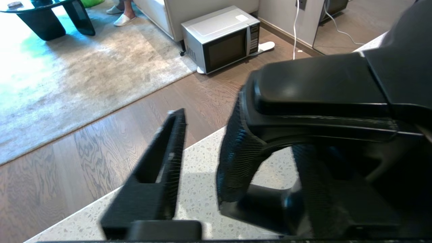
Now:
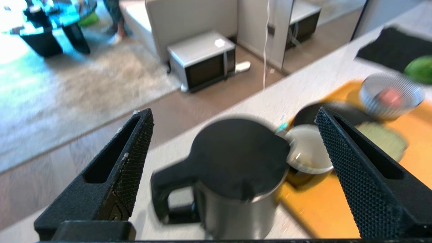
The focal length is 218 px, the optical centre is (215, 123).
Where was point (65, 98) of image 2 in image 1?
[69, 83]
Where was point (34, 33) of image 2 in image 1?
[32, 9]
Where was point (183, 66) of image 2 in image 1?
[200, 43]
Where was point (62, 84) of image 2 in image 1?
[65, 69]
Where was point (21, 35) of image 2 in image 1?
[18, 12]
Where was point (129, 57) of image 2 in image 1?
[138, 38]
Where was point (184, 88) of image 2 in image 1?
[201, 70]
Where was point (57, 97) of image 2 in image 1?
[60, 82]
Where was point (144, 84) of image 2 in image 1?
[155, 67]
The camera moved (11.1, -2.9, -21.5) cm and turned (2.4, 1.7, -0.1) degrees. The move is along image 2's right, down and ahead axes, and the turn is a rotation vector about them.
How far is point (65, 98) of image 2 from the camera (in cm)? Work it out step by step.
Same point in image 1: (69, 83)
Lens distortion: small
Without the rotation = (69, 83) rotated by (-2.4, -1.7, 0.1) degrees = (61, 91)
Shift in y = 91 - 98 = -7 px, too small to triangulate
Depth ≈ 193.7 cm
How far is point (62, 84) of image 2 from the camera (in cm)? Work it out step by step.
Same point in image 1: (65, 69)
Lens distortion: small
Without the rotation = (65, 69) rotated by (-2.4, -1.7, 0.1) degrees = (57, 77)
Shift in y = 77 - 84 = -7 px, too small to triangulate
Depth ≈ 207.1 cm
